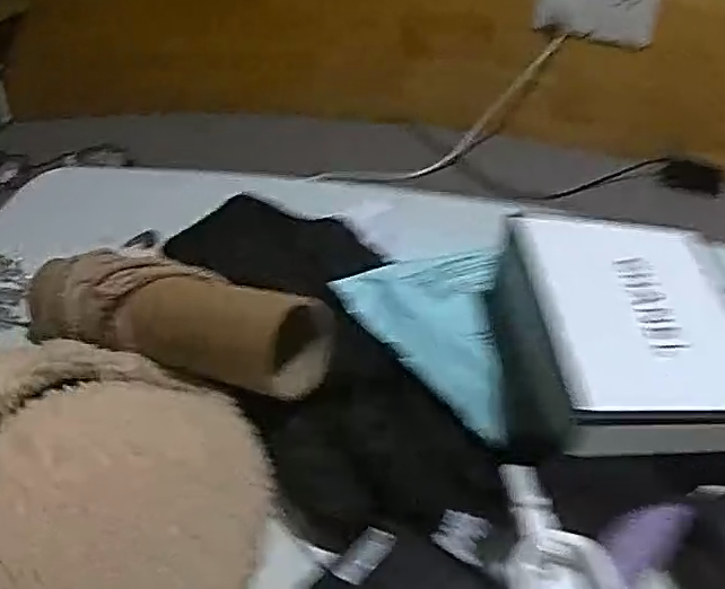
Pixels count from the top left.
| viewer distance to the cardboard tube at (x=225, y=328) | 28.4 centimetres |
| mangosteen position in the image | no mangosteen visible |
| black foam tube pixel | not in this picture |
